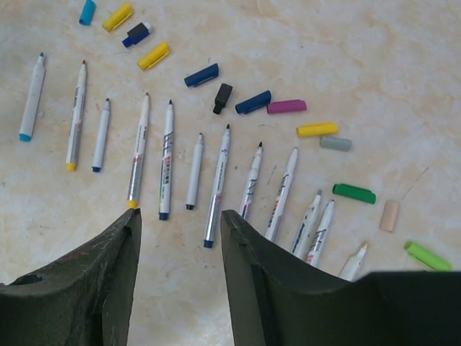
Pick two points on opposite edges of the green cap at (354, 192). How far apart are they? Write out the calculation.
Actual size ≈ 4.4 cm
Edge pixels: (333, 187), (376, 198)
Size in the image = sqrt((376 - 333)^2 + (198 - 187)^2) = 44 px
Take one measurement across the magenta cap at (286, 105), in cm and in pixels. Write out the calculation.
Actual size ≈ 4.3 cm
Edge pixels: (266, 108), (306, 104)
Size in the image = sqrt((306 - 266)^2 + (108 - 104)^2) = 40 px
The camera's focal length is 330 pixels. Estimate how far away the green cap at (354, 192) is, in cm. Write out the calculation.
Distance = focal length * actual size / size in the image = 330 * 4.4 / 44 = 33.0 cm
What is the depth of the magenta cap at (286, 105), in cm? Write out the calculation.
Distance = focal length * actual size / size in the image = 330 * 4.3 / 40 = 35.5 cm
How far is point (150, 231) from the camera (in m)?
0.351
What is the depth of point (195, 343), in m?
0.326
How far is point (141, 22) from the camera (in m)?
0.391
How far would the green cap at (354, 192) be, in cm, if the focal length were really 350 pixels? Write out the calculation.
Distance = focal length * actual size / size in the image = 350 * 4.4 / 44 = 35.0 cm
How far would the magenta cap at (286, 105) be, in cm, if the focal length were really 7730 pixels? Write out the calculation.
Distance = focal length * actual size / size in the image = 7730 * 4.3 / 40 = 831.0 cm
